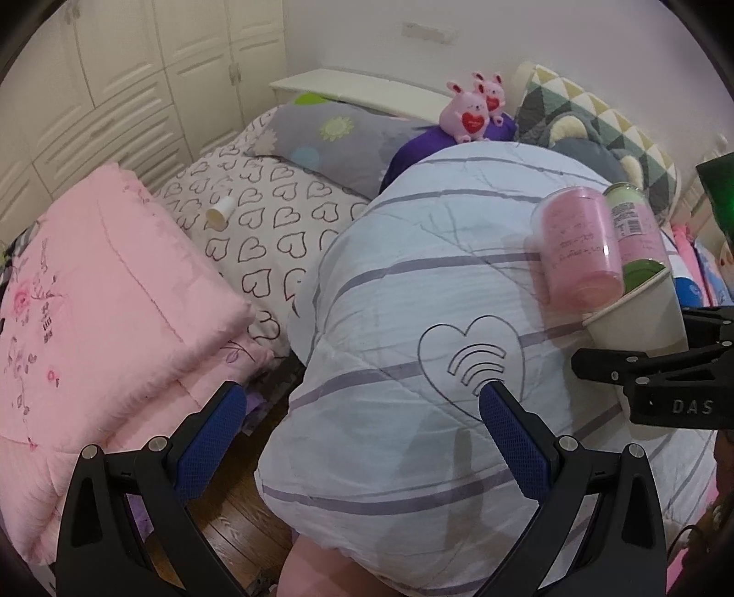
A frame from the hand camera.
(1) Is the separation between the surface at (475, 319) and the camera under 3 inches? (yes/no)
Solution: No.
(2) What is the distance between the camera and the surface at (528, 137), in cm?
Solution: 69.6 centimetres, roughly.
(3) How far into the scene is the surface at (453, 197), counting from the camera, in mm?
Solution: Depth: 203 millimetres.
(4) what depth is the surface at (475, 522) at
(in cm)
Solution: About 9.6 centimetres from the camera.
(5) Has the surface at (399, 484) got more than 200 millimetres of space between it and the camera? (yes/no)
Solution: No.
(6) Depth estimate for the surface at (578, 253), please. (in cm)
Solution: Looks like 12.8 centimetres.
